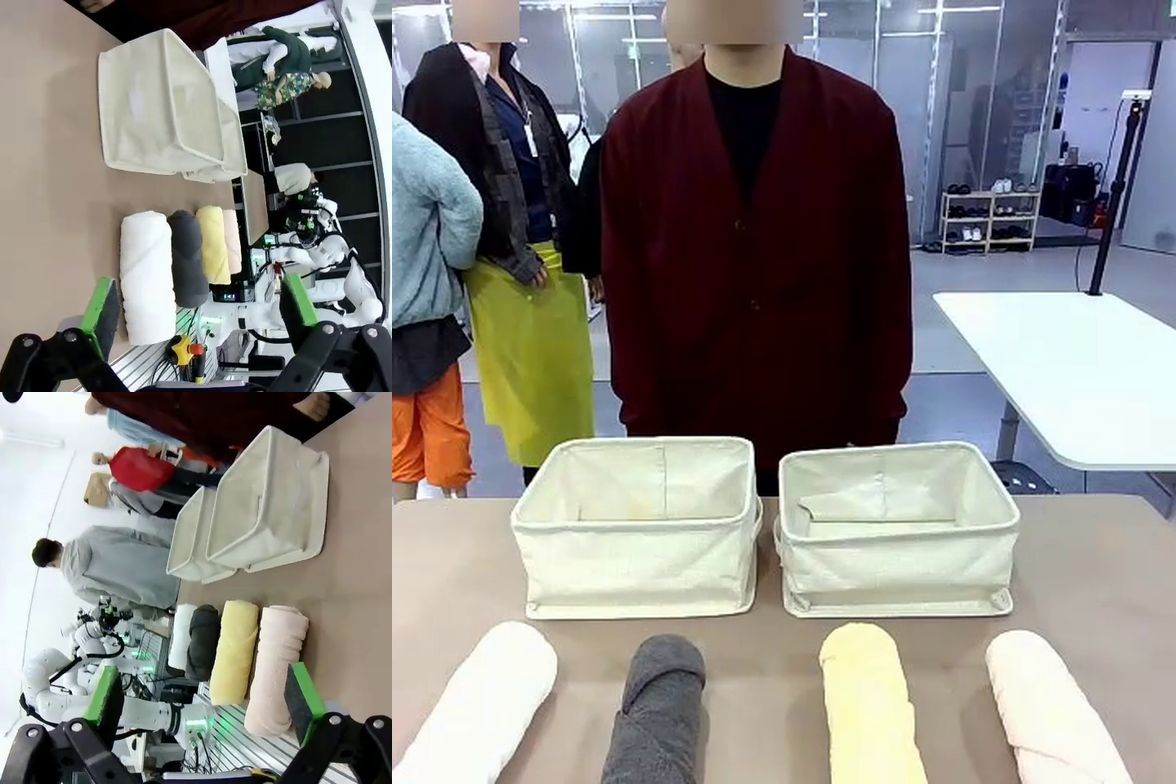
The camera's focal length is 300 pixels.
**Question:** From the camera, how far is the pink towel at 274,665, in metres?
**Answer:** 0.44 m

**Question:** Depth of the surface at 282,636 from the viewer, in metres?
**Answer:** 0.45 m

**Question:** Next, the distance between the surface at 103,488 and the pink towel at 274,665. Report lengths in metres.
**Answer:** 5.11 m

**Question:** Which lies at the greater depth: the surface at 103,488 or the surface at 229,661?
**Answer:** The surface at 103,488

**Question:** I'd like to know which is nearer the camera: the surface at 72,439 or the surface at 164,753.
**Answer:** The surface at 164,753

